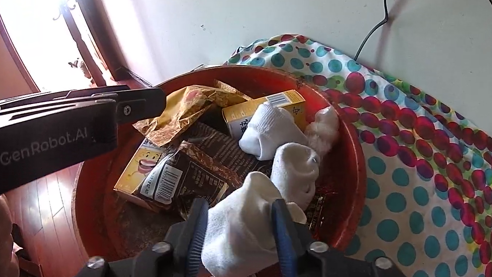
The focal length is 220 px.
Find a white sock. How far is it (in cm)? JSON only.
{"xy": [272, 127], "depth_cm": 18.3}
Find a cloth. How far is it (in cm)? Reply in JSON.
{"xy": [294, 168], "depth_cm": 16.4}
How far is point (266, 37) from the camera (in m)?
0.457
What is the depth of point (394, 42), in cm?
25.6
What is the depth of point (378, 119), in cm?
26.4
